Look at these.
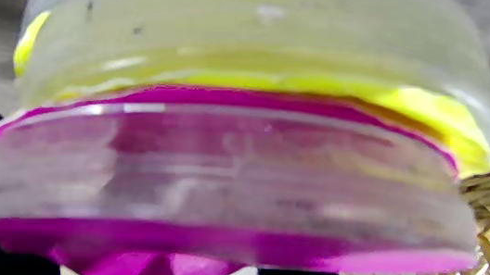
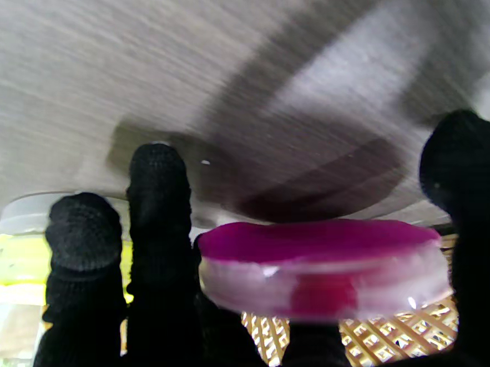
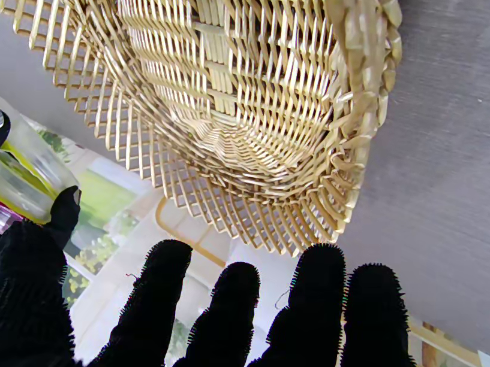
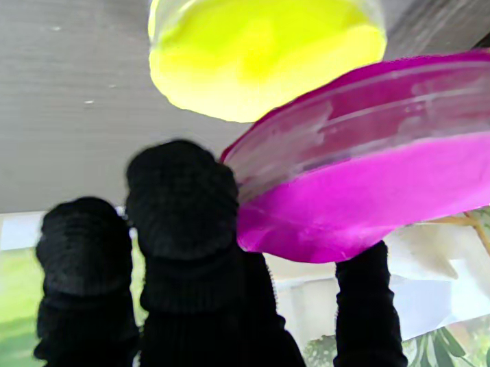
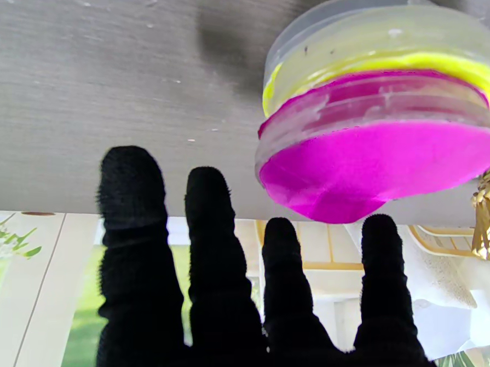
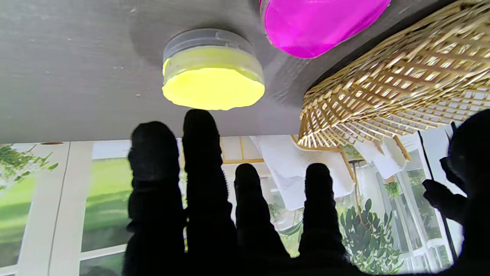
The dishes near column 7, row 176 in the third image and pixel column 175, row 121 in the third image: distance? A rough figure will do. Best guess: 0.16m.
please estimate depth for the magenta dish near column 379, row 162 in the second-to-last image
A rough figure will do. 0.09m from the camera.
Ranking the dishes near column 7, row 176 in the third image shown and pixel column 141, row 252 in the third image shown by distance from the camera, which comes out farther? The more distant is pixel column 141, row 252 in the third image shown.
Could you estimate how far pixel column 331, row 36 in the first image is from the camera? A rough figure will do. I'd estimate 0.07m.
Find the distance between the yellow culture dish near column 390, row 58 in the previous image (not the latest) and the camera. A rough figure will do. It's 0.08m away.
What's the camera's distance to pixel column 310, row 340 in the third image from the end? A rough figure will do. 0.46m.
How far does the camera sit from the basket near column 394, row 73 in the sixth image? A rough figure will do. Looks like 0.18m.
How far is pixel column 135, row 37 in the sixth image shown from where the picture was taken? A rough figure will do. About 0.17m.
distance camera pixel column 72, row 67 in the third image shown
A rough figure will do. Its depth is about 0.23m.
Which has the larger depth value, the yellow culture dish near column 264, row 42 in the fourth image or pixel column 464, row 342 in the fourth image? Probably pixel column 464, row 342 in the fourth image.
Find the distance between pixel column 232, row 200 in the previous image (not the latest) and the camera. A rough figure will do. Estimated at 0.34m.
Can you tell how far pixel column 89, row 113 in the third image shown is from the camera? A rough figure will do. Somewhere near 0.27m.
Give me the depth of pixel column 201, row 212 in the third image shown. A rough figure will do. Its depth is about 0.33m.
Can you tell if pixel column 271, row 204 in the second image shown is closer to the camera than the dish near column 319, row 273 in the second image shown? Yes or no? No
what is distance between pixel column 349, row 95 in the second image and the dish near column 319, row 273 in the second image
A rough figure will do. About 0.05m, straight-line.
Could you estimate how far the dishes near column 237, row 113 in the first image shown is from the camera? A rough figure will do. About 0.07m from the camera.
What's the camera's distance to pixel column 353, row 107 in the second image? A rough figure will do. The depth is 0.09m.
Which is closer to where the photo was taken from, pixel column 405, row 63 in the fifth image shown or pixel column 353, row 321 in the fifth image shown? Closer: pixel column 405, row 63 in the fifth image shown
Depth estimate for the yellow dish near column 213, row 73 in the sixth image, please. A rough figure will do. The depth is 0.16m.
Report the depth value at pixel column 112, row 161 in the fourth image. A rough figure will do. Roughly 0.31m.
